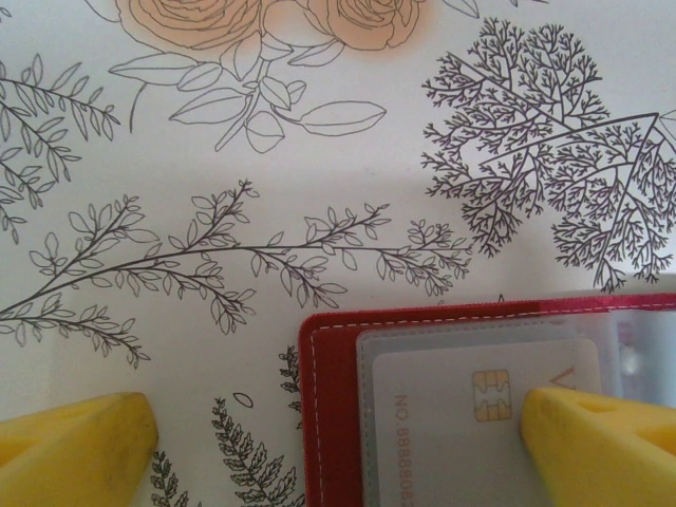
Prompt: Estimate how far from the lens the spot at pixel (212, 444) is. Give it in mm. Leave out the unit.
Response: 94

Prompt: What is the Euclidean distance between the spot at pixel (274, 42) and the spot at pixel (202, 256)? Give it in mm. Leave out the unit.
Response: 53

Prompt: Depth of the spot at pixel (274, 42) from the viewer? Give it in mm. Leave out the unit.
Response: 98

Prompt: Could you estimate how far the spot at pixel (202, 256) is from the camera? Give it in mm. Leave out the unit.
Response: 95

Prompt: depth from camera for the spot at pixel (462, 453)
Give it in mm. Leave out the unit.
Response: 92

